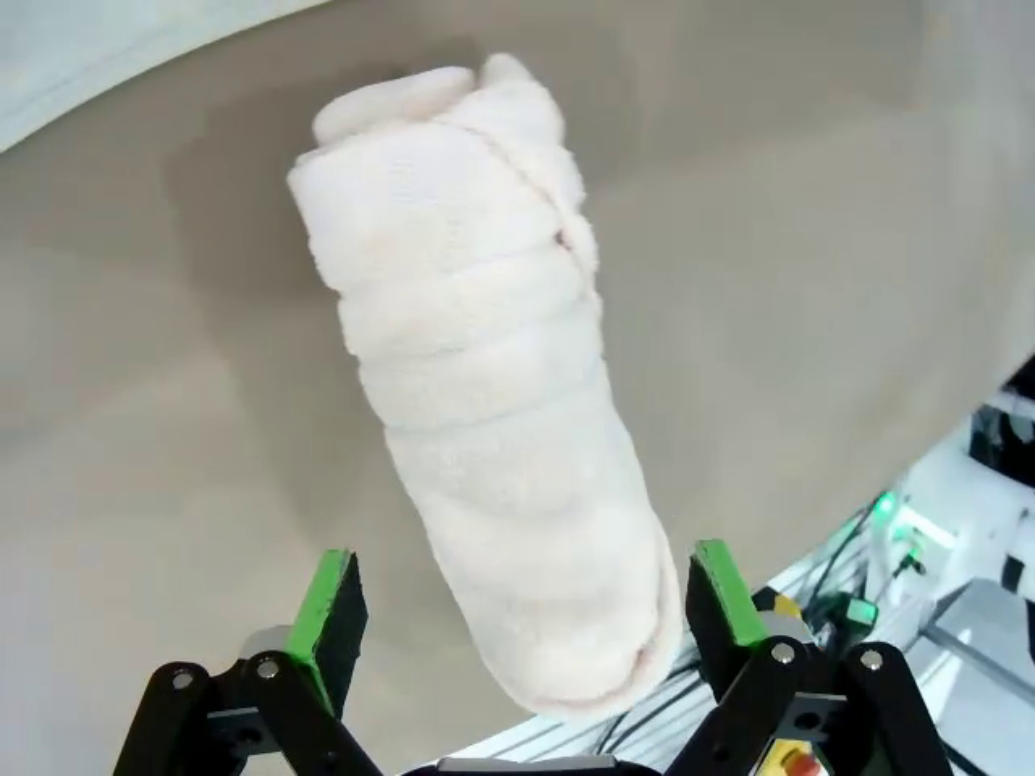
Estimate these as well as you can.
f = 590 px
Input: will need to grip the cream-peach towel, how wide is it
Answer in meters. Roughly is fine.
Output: 0.06 m
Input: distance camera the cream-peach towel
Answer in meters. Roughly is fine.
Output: 0.15 m
